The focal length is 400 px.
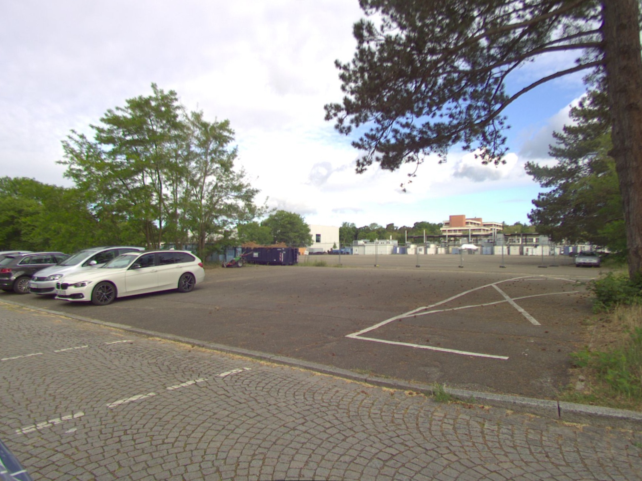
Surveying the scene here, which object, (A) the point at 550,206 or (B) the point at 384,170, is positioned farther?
(A) the point at 550,206

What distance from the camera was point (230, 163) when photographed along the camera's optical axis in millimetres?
24241

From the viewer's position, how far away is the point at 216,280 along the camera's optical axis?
57.7ft

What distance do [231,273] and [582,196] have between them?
35406mm

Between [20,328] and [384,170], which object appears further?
[384,170]

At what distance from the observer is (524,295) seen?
452 inches

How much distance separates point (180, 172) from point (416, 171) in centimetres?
1285

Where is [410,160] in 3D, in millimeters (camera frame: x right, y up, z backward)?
(2897, 2516, -13130)

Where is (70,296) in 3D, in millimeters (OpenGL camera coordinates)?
(-6856, -1484, -10627)

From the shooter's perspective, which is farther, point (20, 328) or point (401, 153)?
point (401, 153)

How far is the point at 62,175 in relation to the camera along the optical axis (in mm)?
19850

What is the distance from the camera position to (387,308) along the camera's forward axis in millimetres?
9493

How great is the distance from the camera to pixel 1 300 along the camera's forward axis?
12833mm

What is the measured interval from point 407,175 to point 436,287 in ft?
12.5

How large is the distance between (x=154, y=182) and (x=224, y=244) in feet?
21.3

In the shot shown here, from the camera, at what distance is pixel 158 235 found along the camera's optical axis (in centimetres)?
2311

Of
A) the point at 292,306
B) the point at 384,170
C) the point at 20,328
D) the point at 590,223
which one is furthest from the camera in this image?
the point at 590,223

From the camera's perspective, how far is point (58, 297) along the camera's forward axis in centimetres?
1075

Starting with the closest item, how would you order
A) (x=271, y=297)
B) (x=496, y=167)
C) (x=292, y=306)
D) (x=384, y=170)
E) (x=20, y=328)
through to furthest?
(x=20, y=328)
(x=292, y=306)
(x=271, y=297)
(x=384, y=170)
(x=496, y=167)

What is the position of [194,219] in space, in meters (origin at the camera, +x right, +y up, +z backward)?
(-7.19, 1.14, -22.41)

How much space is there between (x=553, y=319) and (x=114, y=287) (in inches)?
430

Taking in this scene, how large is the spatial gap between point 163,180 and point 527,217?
37.0m

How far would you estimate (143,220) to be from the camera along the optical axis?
19.5 meters
